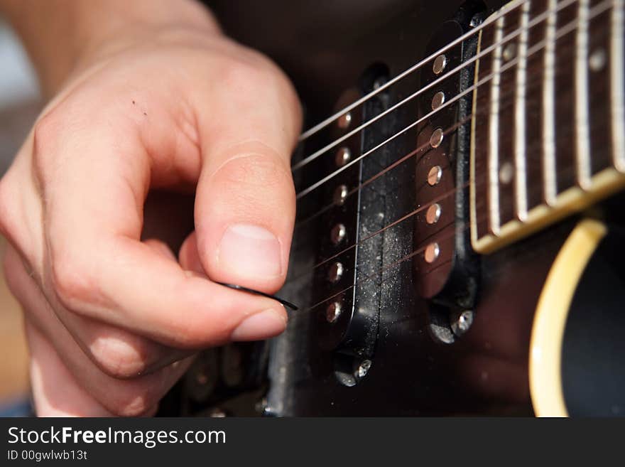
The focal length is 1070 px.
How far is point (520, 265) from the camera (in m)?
0.267
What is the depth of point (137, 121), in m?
0.316
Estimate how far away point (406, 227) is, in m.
0.306
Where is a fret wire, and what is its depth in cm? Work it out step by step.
Location: (494, 133)
Edges: (494, 234), (498, 18)
Size in pixels = sqrt((498 - 494)^2 + (234 - 18)^2) = 216 px
Actual size ≈ 5.4 cm
Depth = focal length * actual size / size in pixels = 1070 * 5.4 / 216 = 26.8 cm
